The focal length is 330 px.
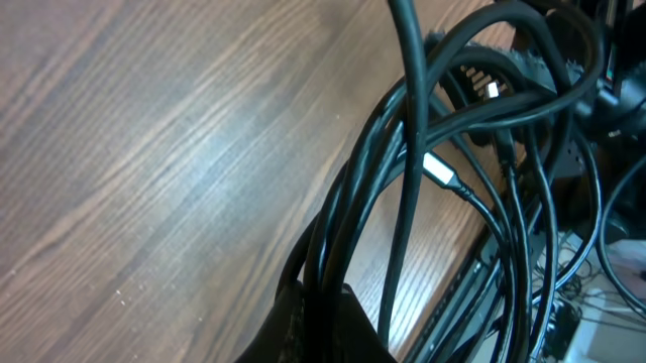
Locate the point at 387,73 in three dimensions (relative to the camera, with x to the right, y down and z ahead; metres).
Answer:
(0.077, -0.134, 0.403)

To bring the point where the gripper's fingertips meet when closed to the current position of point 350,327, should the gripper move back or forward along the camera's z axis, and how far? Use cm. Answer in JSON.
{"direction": "back", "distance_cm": 2.9}

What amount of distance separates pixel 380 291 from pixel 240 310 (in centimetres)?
15.2

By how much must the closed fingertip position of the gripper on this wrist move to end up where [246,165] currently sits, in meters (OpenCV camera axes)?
(-0.082, -0.051, 0.256)

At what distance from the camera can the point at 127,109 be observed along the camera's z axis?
12.99 inches

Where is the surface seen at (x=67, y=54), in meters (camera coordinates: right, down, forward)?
(-0.256, -0.127, 0.323)

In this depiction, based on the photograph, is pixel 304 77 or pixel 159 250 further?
pixel 304 77

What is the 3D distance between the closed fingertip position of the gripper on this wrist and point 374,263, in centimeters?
28.9

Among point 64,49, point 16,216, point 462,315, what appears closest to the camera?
point 16,216

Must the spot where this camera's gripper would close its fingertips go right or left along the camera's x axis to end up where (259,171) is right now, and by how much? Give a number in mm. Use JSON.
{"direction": "left", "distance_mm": 68}

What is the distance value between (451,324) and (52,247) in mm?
417

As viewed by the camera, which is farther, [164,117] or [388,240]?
[388,240]

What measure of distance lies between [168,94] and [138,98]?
1.12 inches

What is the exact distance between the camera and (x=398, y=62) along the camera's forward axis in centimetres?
40.8

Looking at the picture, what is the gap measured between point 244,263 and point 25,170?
0.727ft

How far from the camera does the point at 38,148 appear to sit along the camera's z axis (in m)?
0.31

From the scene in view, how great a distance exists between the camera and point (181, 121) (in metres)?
0.34

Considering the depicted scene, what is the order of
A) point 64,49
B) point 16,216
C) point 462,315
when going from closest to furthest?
1. point 16,216
2. point 64,49
3. point 462,315

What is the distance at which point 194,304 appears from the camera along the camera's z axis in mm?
324

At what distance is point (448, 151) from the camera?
0.40 meters

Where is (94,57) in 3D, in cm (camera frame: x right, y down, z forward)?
(-23.3, -12.6, 32.9)

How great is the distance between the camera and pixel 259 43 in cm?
37.0

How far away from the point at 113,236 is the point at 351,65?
1.034ft

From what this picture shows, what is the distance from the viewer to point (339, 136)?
37.9 cm

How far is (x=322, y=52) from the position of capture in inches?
15.20

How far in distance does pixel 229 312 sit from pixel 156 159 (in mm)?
171

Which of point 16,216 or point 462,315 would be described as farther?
point 462,315
